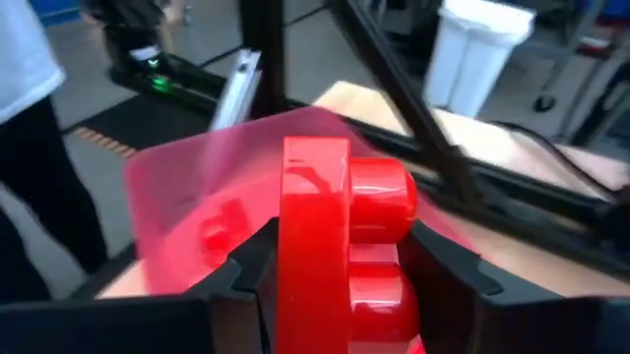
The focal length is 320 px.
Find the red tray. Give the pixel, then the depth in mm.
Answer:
(217, 187), 315 mm

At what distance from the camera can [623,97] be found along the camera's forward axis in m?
1.505

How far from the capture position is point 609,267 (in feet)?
0.868

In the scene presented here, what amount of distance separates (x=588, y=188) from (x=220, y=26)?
3304 millimetres

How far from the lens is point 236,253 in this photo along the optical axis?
7.8 cm

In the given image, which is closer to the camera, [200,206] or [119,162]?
[200,206]

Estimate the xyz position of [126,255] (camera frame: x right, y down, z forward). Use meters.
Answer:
(-0.158, 0.064, 0.264)

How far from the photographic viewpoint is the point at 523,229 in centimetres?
28.1

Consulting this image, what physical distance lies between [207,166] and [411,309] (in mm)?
248

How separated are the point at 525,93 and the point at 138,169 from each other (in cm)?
263.7

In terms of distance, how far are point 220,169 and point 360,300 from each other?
24.6cm

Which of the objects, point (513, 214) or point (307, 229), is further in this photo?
point (513, 214)

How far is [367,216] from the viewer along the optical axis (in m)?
0.092

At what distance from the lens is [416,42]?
2320mm

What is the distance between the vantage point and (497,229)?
0.295 metres

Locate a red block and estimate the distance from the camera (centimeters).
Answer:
(335, 246), 8.2 centimeters

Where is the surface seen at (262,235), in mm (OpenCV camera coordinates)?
(-15, 16, 90)

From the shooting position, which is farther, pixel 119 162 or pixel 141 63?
pixel 119 162

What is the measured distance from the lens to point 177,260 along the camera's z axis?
0.261 metres
